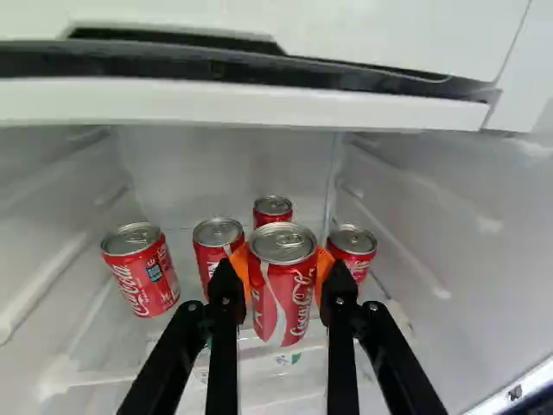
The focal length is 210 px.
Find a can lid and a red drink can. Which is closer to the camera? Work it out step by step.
Can lid: at (277, 242), depth: about 16.2 cm
Red drink can: at (271, 207), depth: about 29.0 cm
Compare the depths: 16.2 < 29.0
Closer to the camera: can lid
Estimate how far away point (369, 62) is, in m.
0.095
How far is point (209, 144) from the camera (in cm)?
35.6
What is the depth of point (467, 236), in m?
0.184
